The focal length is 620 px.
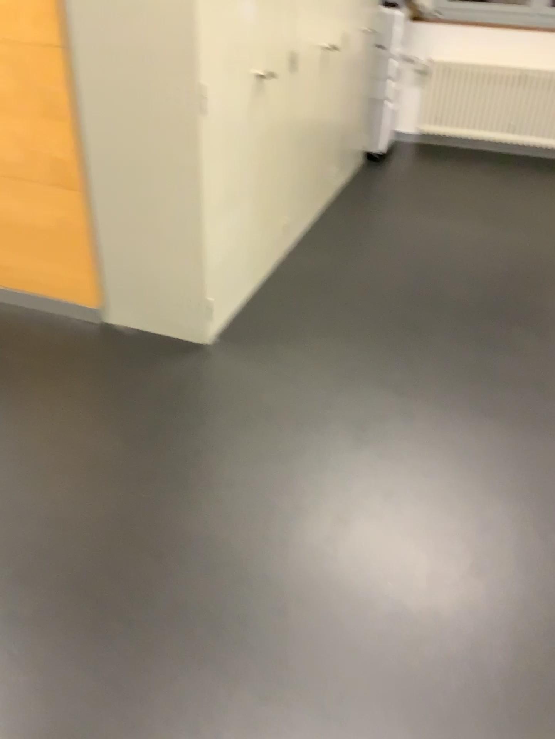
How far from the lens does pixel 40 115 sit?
7.56ft

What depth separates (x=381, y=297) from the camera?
120 inches

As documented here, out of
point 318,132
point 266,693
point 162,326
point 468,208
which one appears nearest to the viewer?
point 266,693

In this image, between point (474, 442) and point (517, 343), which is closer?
point (474, 442)

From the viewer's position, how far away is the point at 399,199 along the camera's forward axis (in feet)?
14.0

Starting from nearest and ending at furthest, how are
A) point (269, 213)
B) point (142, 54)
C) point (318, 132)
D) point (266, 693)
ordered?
point (266, 693) < point (142, 54) < point (269, 213) < point (318, 132)

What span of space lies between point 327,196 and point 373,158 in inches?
51.3

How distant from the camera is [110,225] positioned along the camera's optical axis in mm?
2453

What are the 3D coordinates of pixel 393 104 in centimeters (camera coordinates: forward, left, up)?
(486, -92, 203)

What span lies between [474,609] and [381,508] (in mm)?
390

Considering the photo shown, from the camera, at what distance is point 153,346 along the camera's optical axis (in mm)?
2570

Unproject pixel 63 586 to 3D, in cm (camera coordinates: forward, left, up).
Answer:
(158, 54, -57)

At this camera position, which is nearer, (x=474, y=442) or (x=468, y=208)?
(x=474, y=442)

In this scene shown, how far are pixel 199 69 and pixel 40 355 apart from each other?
4.14 ft

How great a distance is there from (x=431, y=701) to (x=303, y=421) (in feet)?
3.34

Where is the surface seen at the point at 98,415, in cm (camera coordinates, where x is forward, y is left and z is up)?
(218, 63, -19)

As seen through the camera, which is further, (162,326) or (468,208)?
(468,208)

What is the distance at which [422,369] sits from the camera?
8.25 ft

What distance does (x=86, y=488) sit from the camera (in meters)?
1.87

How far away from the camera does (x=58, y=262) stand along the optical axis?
8.66 feet

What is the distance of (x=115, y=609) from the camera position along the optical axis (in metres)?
1.53

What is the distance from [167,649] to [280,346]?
1399mm

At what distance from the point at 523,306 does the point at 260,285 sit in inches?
50.7
